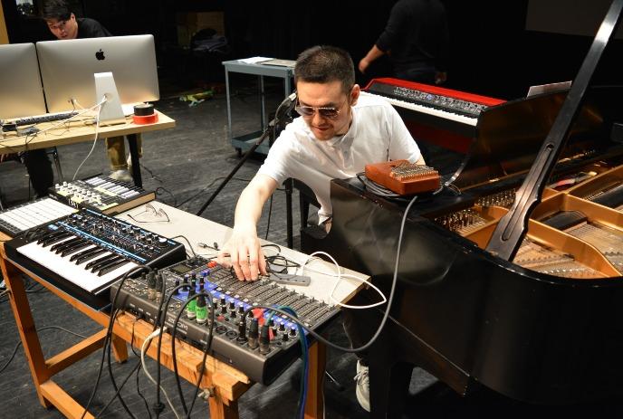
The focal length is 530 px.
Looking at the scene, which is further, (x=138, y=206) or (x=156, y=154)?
(x=156, y=154)

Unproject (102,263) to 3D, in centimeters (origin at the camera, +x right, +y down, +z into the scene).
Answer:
(-60, 16, 152)

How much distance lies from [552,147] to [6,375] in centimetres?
237

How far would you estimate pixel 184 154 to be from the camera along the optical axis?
5.22 meters

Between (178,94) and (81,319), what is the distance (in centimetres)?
549

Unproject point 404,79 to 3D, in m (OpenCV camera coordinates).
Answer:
(0.79, -1.11, 4.53)

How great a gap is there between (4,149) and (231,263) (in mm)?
1934

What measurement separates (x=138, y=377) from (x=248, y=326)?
1298mm

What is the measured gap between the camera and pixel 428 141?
14.4ft

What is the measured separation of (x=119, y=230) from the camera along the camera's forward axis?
5.63 feet

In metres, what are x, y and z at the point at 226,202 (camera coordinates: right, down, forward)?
(-0.65, -0.06, 4.04)

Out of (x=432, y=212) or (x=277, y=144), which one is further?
(x=277, y=144)

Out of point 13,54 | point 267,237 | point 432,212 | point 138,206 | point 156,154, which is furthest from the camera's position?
point 156,154

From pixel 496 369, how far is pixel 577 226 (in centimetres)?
81

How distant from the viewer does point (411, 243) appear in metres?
1.37

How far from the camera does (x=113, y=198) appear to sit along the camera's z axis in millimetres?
1990

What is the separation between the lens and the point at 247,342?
118cm

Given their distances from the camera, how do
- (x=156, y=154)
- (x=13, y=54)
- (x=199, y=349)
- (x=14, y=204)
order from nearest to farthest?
(x=199, y=349)
(x=13, y=54)
(x=14, y=204)
(x=156, y=154)

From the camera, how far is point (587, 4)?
520 centimetres

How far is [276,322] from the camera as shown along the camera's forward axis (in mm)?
1257

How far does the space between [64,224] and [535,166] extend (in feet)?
4.83

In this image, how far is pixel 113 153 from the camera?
11.8 feet

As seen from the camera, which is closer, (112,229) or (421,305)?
(421,305)
